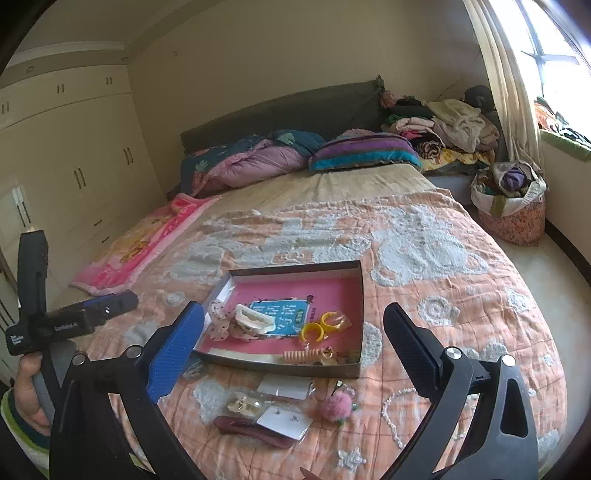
[request] Estimate how far from the lens the spot at column 178, row 309 is.
[reply] Around 47.7 centimetres
[request] in the picture how much farther away the spot at column 462, row 194 is than the pink pompom at column 334, row 404
[reply] Around 104.0 centimetres
[request] How far into the scene is the dark red hair clip at column 251, row 430, counting from the camera?
[reply] Around 20.8 centimetres
